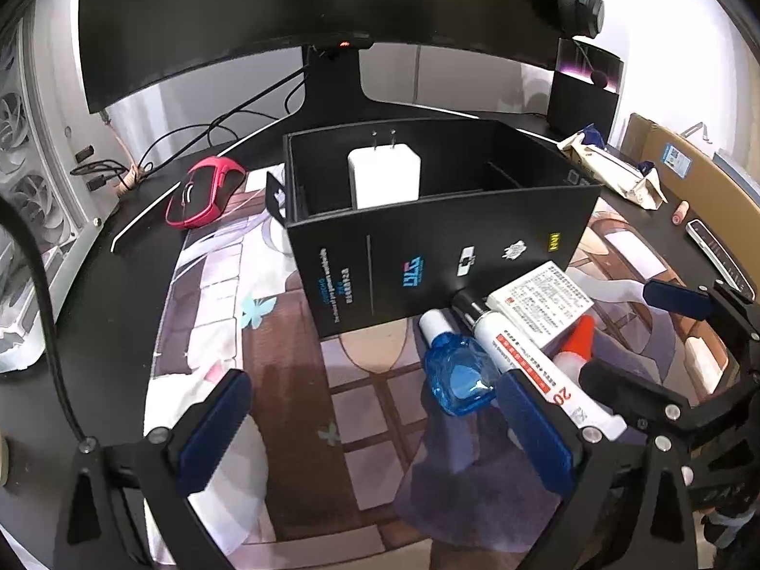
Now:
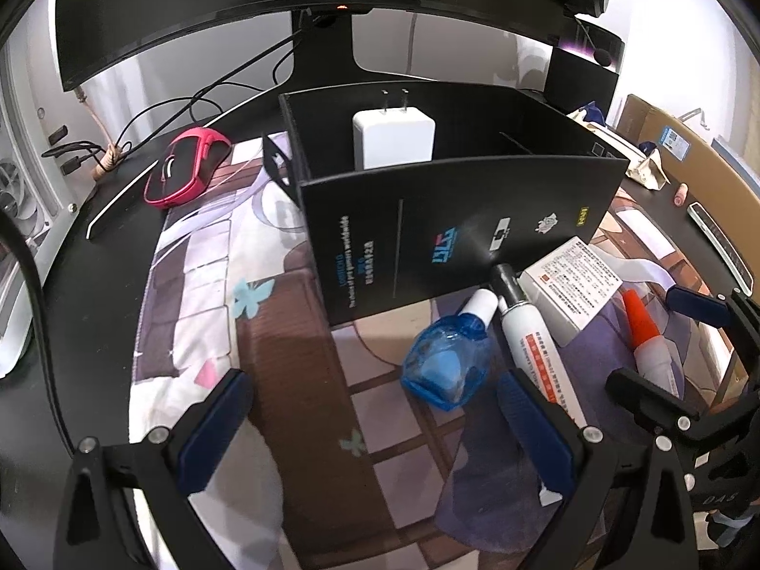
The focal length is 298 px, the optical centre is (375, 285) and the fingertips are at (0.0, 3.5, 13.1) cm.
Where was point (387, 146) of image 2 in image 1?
[377, 181]
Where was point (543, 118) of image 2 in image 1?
[522, 150]
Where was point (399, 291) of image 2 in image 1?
[377, 310]
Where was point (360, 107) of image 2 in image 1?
[354, 145]
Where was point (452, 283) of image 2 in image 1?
[425, 304]
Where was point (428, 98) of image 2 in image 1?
[415, 136]
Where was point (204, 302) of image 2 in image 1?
[216, 314]
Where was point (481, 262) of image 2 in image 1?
[449, 286]
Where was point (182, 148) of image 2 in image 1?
[200, 176]
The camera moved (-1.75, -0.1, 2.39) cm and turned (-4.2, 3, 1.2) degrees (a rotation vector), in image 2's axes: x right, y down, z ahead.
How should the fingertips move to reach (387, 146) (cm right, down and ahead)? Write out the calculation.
Same point in image 1: (377, 181)
Lens distortion: too large to triangulate
Depth by eye ≈ 15.9 cm
Right of the camera ≈ 0.7 cm
Down from the camera ≈ -8.1 cm
From the fingertips = (right, down, depth) − fingertips = (0.7, -8.1, 15.9) − (0.0, 3.5, 13.1) = (0.7, -11.6, 2.8) cm
Would closing now pinch that exact spot? no
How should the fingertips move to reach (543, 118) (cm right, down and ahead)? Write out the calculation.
Same point in image 1: (522, 150)
Lens distortion: too large to triangulate
Depth by eye ≈ 16.1 cm
Right of the camera ≈ 11.9 cm
Down from the camera ≈ -11.8 cm
From the fingertips = (right, down, depth) − fingertips = (11.9, -11.8, 16.1) − (0.0, 3.5, 13.1) = (11.9, -15.3, 3.0) cm
Would closing now pinch that exact spot? no
